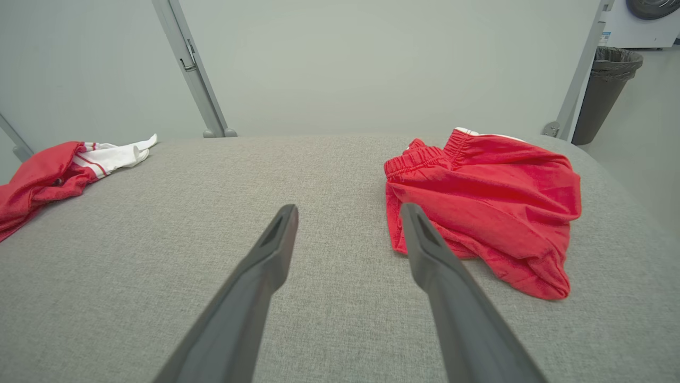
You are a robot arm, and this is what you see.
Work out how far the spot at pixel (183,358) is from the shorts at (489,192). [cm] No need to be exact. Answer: 22 cm
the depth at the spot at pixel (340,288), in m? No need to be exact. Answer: 0.20 m
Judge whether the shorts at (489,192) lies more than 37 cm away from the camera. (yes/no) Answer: No
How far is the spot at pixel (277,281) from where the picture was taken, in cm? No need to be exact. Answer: 8 cm
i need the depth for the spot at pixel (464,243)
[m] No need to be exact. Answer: 0.20 m
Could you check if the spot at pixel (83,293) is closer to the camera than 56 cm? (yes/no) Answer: Yes
